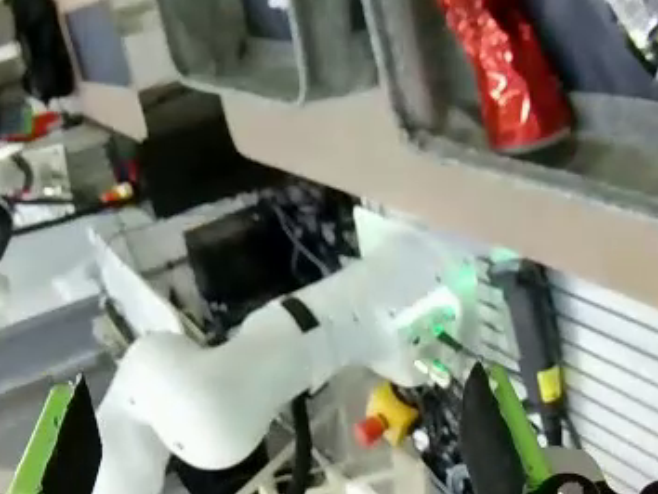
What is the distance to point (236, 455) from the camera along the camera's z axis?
66.8 centimetres

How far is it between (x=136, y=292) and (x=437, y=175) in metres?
1.94

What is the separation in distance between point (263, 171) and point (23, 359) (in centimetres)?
342.4

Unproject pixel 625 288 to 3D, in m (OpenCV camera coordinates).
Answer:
(0.198, 0.029, 0.426)

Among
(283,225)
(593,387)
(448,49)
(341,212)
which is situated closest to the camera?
(448,49)

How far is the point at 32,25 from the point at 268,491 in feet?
5.99

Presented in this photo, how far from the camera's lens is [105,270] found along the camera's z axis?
2.60 metres

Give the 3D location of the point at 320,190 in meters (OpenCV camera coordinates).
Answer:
(-0.031, -0.218, 2.644)

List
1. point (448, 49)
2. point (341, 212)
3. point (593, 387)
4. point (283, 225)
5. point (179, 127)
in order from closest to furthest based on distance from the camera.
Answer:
1. point (448, 49)
2. point (593, 387)
3. point (179, 127)
4. point (341, 212)
5. point (283, 225)

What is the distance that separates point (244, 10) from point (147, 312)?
173.5cm

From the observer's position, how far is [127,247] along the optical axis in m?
2.65

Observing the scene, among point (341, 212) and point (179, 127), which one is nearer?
point (179, 127)

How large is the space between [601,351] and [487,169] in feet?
1.19

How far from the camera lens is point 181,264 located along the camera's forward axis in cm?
305.3

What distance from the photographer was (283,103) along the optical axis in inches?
21.27

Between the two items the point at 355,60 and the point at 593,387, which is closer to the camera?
the point at 355,60

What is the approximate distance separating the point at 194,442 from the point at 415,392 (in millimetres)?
399

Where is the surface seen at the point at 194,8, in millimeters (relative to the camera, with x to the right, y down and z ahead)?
(-144, -263, 710)

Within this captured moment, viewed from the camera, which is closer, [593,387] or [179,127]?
[593,387]

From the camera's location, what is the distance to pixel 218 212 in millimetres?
2973

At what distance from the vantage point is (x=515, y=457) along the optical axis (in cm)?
11.1

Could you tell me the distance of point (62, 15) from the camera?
2.01 m

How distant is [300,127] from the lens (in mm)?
723
